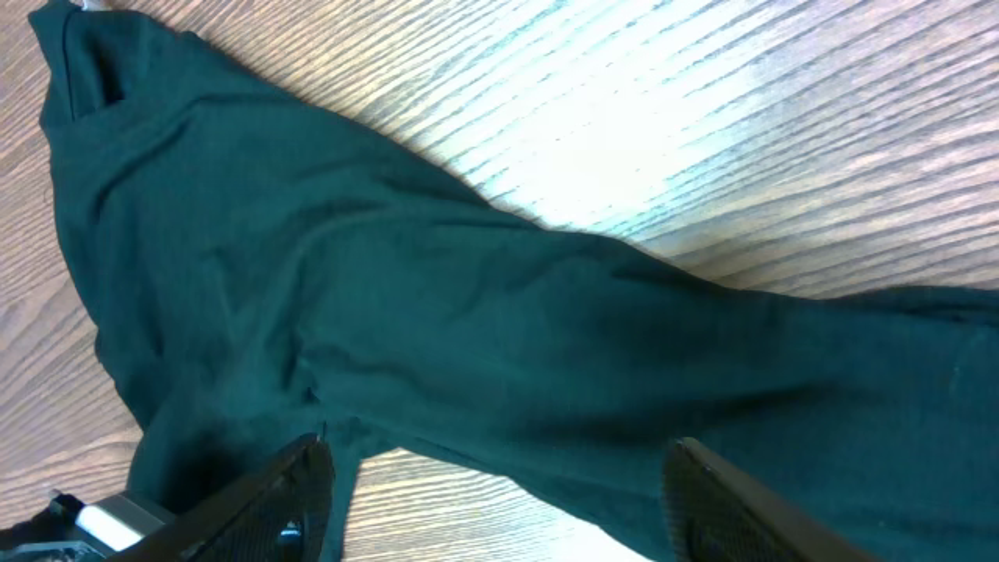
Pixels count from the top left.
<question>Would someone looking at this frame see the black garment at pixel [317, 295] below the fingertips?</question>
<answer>no</answer>
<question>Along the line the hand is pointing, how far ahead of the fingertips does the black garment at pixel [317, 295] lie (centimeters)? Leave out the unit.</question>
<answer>18</answer>
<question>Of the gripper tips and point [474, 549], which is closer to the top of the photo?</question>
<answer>the gripper tips</answer>
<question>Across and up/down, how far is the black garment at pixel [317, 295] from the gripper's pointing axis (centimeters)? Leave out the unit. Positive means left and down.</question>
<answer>10, 6</answer>
